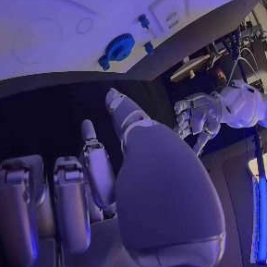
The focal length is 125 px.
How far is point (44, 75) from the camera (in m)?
0.176
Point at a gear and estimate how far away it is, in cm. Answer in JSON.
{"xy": [120, 48], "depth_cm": 20.8}
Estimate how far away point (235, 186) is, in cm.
171.8
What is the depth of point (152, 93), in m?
1.621
